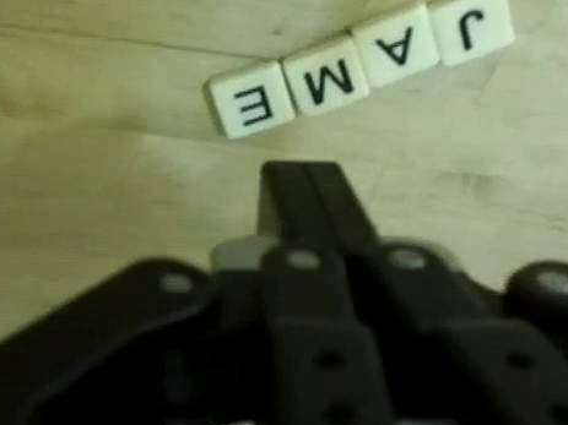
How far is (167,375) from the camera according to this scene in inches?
4.77

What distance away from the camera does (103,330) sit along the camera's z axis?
10.9 cm

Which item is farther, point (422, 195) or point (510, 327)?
point (422, 195)

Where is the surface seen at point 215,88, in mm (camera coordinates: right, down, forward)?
(-17, -31, 225)

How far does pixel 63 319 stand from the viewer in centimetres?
11.1

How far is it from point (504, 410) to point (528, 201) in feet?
0.633

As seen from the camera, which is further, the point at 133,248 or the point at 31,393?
the point at 133,248

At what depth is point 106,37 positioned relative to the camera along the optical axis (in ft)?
0.699

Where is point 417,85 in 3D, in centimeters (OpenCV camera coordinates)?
(3.4, -3.4, 24.2)

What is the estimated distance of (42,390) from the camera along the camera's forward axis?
97 millimetres

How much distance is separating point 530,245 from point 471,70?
7.4 cm

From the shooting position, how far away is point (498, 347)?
4.18 inches

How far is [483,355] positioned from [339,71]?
0.441ft

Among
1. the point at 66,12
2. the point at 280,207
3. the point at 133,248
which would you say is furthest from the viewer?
the point at 133,248

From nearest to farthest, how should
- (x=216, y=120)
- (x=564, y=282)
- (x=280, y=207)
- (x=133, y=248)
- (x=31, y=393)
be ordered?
1. (x=31, y=393)
2. (x=564, y=282)
3. (x=280, y=207)
4. (x=216, y=120)
5. (x=133, y=248)

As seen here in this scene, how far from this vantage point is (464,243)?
287mm

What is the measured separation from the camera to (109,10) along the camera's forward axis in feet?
0.683

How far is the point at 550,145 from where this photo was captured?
0.874 feet

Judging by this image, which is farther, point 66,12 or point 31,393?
point 66,12

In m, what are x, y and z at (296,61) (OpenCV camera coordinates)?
(0.003, -0.038, 0.225)

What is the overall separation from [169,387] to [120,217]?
13.6 centimetres

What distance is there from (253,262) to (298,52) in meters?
0.098

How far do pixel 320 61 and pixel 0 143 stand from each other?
0.085 metres
